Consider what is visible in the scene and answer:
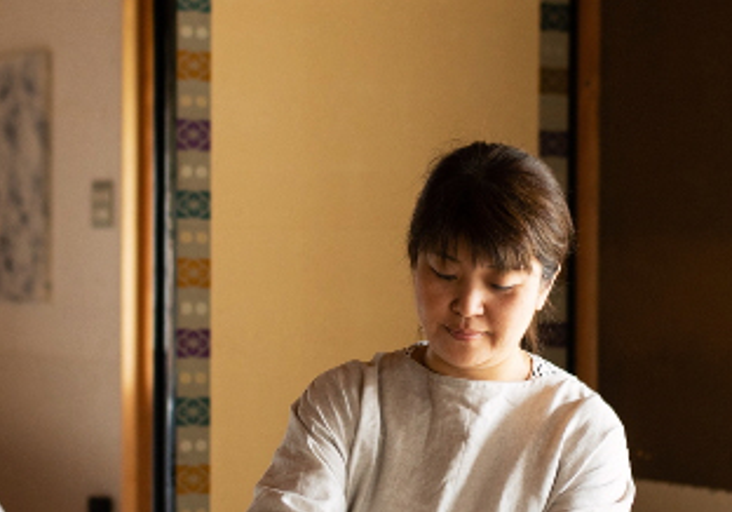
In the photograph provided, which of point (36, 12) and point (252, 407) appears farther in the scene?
point (36, 12)

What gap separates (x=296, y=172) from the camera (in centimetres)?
476

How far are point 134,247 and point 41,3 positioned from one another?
1093mm

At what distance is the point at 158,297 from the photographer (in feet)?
15.0

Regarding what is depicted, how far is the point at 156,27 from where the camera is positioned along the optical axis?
15.1 feet

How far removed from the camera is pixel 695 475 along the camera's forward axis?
478 cm

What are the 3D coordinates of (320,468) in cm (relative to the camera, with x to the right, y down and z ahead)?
(-6, 28, 252)

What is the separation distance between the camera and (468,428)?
8.30 ft

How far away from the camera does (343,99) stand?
483cm

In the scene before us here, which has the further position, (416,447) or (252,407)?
(252,407)

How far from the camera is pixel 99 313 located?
6.51 meters

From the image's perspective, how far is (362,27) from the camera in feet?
15.9

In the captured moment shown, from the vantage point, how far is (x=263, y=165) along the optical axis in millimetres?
4716

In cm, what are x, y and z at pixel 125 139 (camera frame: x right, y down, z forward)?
(-79, -38, 631)

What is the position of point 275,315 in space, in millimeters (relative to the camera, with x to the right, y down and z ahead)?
(-223, 148, 4728)

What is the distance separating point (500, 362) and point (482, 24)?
8.35 feet

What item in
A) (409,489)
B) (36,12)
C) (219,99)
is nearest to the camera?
(409,489)

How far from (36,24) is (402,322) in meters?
2.54

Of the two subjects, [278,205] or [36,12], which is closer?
[278,205]

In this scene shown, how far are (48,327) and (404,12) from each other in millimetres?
2454

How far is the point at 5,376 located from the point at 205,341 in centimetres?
270

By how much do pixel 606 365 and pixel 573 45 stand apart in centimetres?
85

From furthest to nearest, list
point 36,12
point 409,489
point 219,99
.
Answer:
1. point 36,12
2. point 219,99
3. point 409,489
